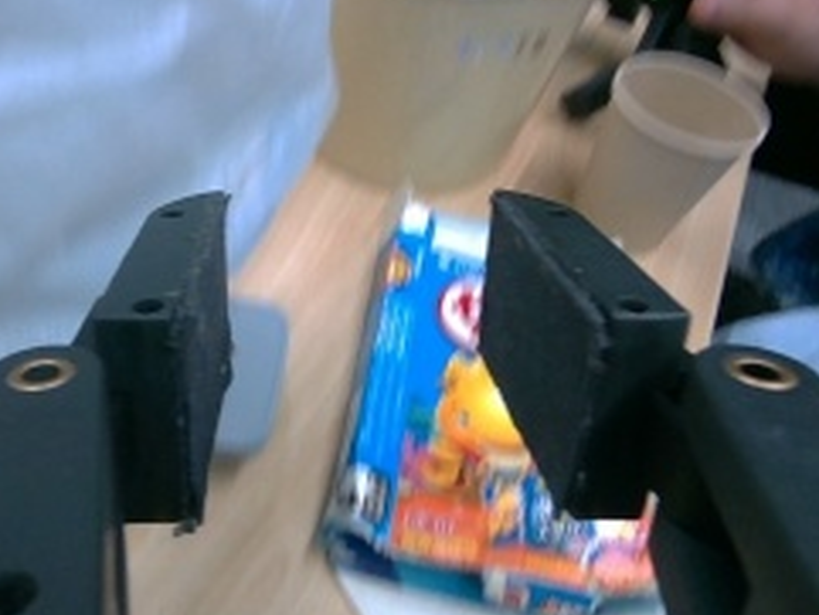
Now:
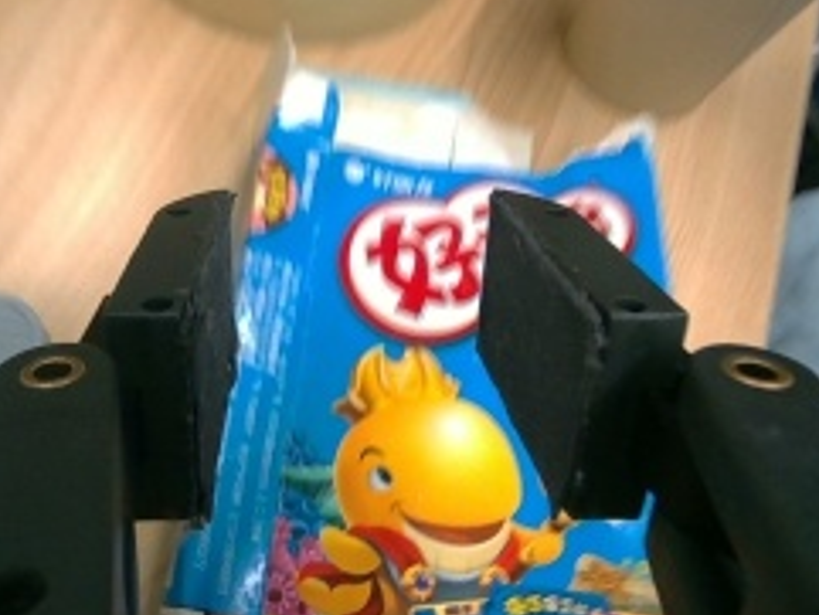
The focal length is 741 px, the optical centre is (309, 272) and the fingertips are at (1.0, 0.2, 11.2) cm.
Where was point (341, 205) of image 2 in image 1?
[437, 278]
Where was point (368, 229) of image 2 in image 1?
[453, 293]
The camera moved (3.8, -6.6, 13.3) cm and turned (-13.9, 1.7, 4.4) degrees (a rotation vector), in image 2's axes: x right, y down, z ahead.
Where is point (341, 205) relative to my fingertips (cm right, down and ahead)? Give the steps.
Match in image 1: (437, 278)
Lens distortion: small
Without the rotation = (437, 278) rotated by (13.9, -1.7, -4.4) degrees = (411, 86)
Parallax in y = 86 - 205 = -119 px
Pixels from centre = 86 - 272 = -186 px
Depth = (focal length · move down - pixels from centre · move ahead) / parallax = (741 · (-6.6) - (-186) · 13.3) / (-119) = (-4890.6 - (-2473.8)) / (-119) = -2416.8 / (-119) = 20.3 cm
Right of the camera = (x - centre x) · depth / focal length = (341 - 309) · 20.3 / 741 = 0.9 cm
Down from the camera = (y - centre y) · depth / focal length = (205 - 272) · 20.3 / 741 = -1.8 cm
Offset = (right, down, depth) - fingertips = (0.9, -1.8, 20.3) - (1.0, 0.2, 11.2) = (-0.1, -2.0, 9.1) cm
Between the fingers? no
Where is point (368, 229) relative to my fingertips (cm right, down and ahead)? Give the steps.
Match in image 1: (453, 293)
Lens distortion: small
Without the rotation = (453, 293) rotated by (13.9, -1.7, -4.4) degrees = (428, 101)
Parallax in y = 101 - 229 = -128 px
Pixels from centre = 101 - 272 = -171 px
Depth = (focal length · move down - pixels from centre · move ahead) / parallax = (741 · (-6.6) - (-171) · 13.3) / (-128) = (-4890.6 - (-2274.3)) / (-128) = -2616.3 / (-128) = 20.4 cm
Right of the camera = (x - centre x) · depth / focal length = (368 - 309) · 20.4 / 741 = 1.6 cm
Down from the camera = (y - centre y) · depth / focal length = (229 - 272) · 20.4 / 741 = -1.2 cm
Offset = (right, down, depth) - fingertips = (1.6, -1.2, 20.4) - (1.0, 0.2, 11.2) = (0.6, -1.4, 9.2) cm
Between the fingers? no
